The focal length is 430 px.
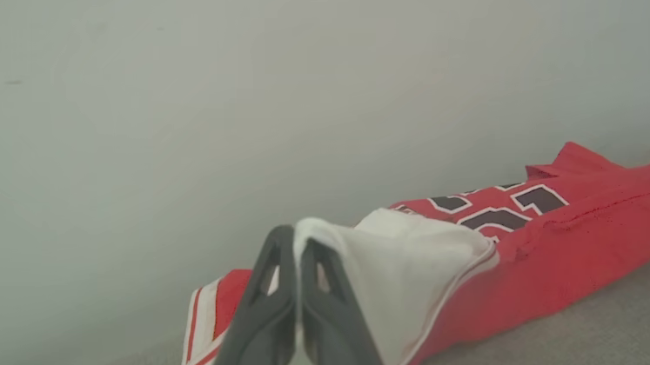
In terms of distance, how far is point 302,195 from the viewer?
471mm

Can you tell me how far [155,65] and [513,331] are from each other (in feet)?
1.126

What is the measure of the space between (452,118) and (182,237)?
0.325 meters

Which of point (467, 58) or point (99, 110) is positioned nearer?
point (99, 110)

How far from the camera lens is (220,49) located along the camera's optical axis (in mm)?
378

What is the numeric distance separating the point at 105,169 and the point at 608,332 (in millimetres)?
417

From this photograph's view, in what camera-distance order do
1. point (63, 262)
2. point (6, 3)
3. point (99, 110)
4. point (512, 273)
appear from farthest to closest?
1. point (63, 262)
2. point (99, 110)
3. point (6, 3)
4. point (512, 273)

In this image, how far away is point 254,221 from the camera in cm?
46.9

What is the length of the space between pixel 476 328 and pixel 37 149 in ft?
1.261

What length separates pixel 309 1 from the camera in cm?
38.0

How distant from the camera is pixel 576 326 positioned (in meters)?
0.253

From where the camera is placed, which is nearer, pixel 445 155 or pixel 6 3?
pixel 6 3

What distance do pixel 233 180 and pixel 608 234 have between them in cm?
32.7

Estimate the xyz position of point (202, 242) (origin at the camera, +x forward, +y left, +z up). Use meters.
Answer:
(0.464, 0.134, -0.065)

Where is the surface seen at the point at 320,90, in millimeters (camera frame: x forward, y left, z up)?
(421, 4, 90)

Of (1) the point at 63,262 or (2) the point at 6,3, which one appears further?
(1) the point at 63,262

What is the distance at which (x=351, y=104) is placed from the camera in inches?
17.25

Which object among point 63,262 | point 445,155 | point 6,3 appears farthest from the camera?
point 445,155

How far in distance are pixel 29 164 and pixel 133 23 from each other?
0.524ft

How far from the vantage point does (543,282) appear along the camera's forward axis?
10.71 inches

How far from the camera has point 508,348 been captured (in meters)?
0.247

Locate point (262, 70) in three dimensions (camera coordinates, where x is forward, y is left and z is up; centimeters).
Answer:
(39.6, 5.7, 10.3)

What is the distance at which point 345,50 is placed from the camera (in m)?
0.410
